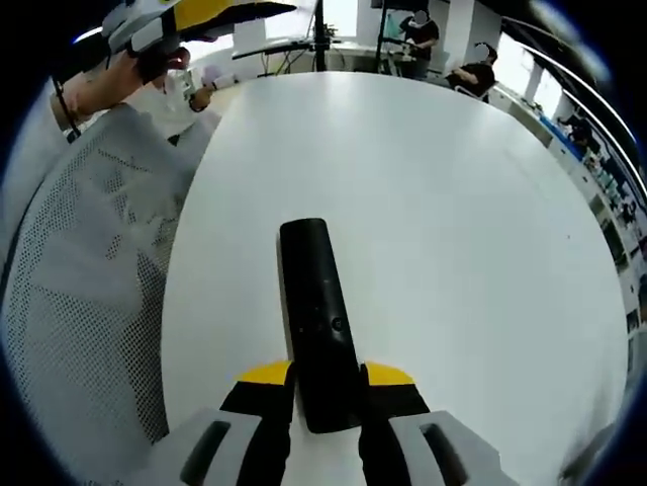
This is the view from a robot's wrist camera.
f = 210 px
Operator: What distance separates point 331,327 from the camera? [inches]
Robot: 4.8 in
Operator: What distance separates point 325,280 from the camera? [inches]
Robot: 5.3 in
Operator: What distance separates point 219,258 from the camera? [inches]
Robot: 6.6 in
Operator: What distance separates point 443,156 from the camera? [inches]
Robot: 9.6 in
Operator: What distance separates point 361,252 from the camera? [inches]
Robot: 6.7 in
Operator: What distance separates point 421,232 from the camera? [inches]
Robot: 7.1 in
